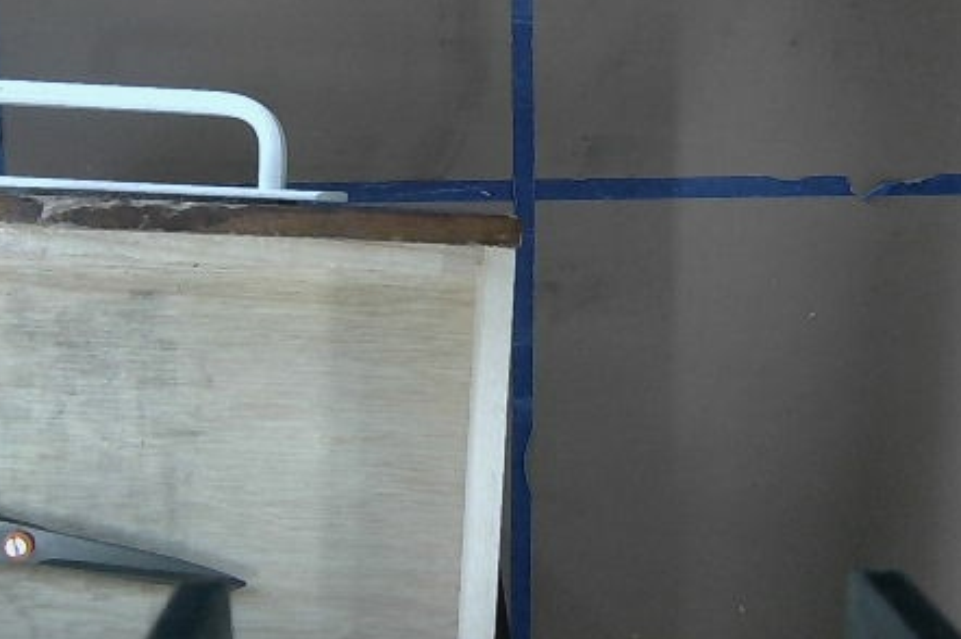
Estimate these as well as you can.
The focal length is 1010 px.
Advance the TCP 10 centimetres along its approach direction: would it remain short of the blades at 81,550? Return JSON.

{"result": true}

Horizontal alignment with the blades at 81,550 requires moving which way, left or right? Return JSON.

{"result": "left"}

